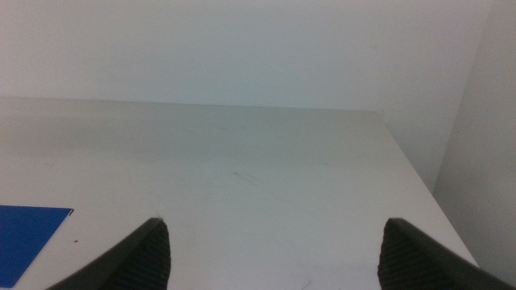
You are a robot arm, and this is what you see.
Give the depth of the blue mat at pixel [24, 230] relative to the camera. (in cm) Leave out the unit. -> 34.3
